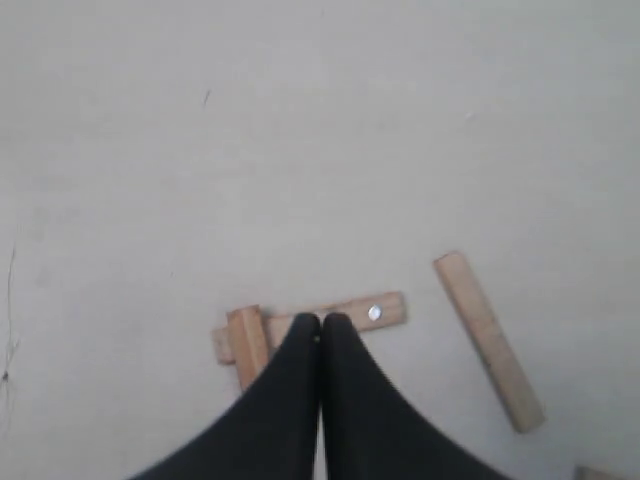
distance camera to point [151, 298]: 10.8 in
z offset point [633, 190] from point [202, 350]: 3.6 in
distance camera to point [549, 129]: 14.3 in
estimated 3D distance, point [151, 298] to point [71, 20]: 7.0 in
point [236, 26] range from camera: 13.0 in
point [633, 190] / point [236, 26] distance: 12.1 in
point [268, 93] → point [202, 350] length: 6.5 in
